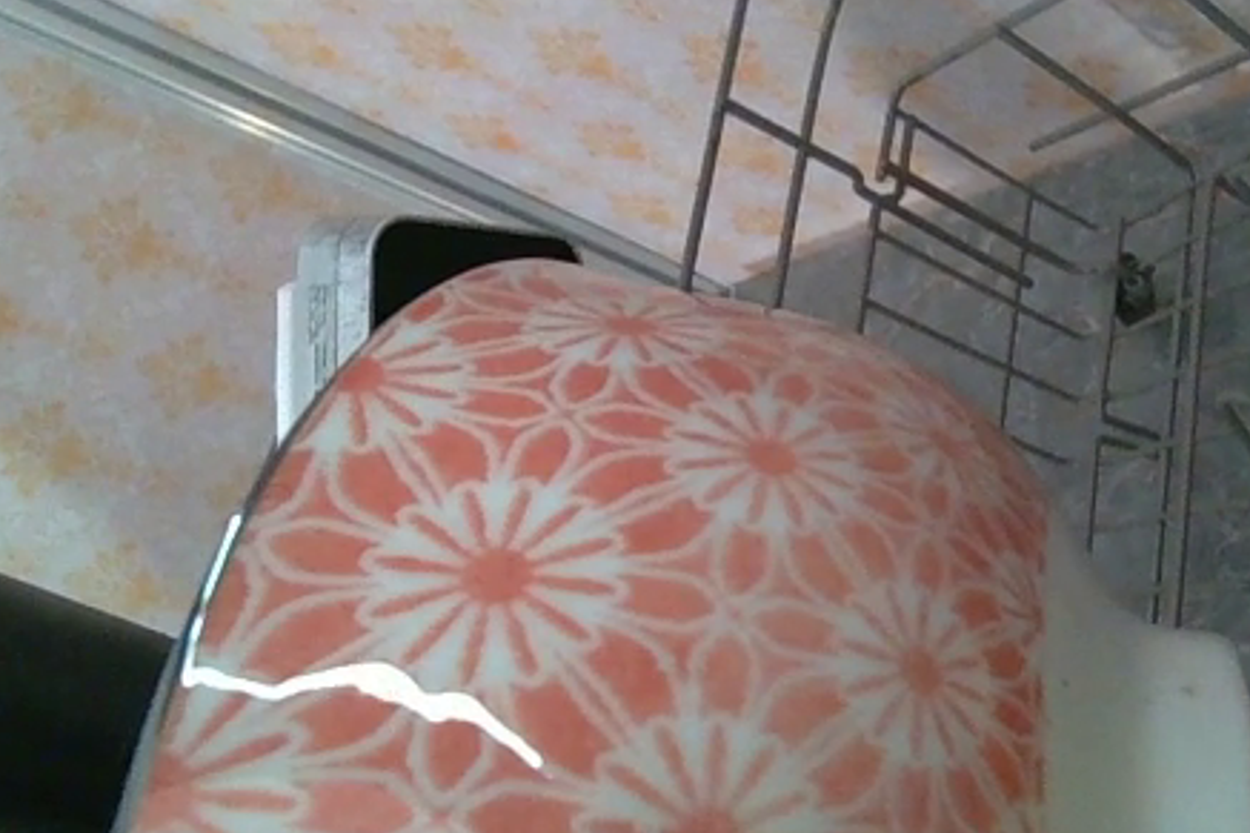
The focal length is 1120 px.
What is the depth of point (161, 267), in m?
0.72
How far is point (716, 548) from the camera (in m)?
0.07
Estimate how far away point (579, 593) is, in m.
0.06
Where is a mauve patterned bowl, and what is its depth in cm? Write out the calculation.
Position in the image: (647, 665)
Opposite edges: (154, 719), (1247, 723)
Size in pixels = √((1247 - 154)² + (723 - 719)²) = 1093 px
True size ≈ 6.5 cm
Distance from the camera = focal length · true size / size in pixels = 1120 · 6.5 / 1093 = 6.7 cm
